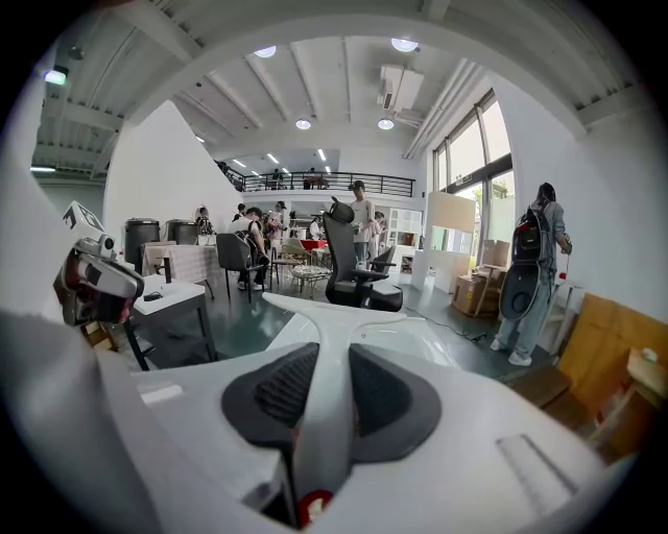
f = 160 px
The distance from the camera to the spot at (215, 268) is 1.65 meters.
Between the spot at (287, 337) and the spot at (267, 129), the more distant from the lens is the spot at (267, 129).
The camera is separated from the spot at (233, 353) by 0.93 meters.
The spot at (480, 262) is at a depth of 2.54 meters.
